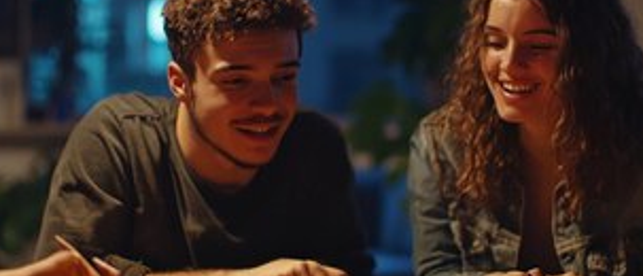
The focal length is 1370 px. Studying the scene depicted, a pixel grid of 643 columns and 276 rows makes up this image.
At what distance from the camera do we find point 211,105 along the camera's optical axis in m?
2.54

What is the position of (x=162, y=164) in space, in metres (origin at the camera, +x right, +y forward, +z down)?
(-0.31, 2.65, 0.05)

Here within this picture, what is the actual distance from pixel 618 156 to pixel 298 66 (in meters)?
0.61

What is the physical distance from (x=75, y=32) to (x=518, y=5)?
3.51 m

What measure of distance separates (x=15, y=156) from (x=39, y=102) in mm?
241

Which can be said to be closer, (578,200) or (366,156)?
(578,200)

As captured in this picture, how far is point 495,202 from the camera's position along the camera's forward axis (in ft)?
8.39

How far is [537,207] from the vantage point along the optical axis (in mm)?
2565

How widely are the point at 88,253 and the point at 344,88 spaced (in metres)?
3.60

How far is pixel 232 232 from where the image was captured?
263cm

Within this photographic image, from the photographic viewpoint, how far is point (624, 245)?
2470mm

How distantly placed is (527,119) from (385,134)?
92.6 inches

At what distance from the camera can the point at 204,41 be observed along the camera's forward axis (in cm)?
252

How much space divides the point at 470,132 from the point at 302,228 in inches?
15.2

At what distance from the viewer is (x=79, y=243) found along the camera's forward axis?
2509mm

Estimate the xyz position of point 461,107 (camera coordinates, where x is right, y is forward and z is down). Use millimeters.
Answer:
(270, 2638, -59)

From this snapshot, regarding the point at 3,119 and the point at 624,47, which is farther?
the point at 3,119

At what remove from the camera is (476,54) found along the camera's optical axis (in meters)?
2.61

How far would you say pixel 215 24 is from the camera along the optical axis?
2.48 m

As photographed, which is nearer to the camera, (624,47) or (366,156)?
(624,47)

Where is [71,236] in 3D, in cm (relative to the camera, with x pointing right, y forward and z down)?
(-46, 251, 18)
